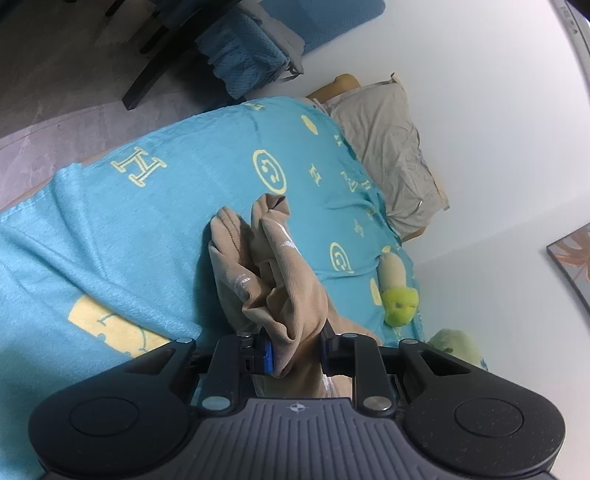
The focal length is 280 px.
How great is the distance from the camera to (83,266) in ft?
0.436

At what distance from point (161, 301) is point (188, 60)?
4.303 ft

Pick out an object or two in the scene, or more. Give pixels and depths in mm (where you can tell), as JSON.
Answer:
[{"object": "tan shirt", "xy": [273, 266]}, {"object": "beige pillow", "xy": [395, 148], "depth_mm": 989}, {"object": "turquoise blanket", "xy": [122, 236], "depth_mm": 169}]

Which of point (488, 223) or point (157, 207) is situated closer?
point (157, 207)

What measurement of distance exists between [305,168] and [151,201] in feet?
1.250

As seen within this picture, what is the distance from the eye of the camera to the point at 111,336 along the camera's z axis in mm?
134

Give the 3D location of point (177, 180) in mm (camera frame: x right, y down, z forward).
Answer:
(-113, -73, 237)

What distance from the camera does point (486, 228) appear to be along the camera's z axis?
1265mm

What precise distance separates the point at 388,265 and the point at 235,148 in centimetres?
50.8

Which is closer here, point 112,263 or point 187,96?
point 112,263

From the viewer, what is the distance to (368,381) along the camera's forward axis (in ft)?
0.229

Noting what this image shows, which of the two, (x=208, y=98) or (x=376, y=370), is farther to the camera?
(x=208, y=98)

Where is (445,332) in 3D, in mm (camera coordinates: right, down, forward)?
(367, 184, 595)

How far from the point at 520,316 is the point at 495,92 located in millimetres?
1030

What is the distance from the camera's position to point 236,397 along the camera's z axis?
0.206 ft

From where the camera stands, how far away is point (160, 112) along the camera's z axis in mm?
778

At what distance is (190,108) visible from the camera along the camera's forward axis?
920mm

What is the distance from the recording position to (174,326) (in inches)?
6.75
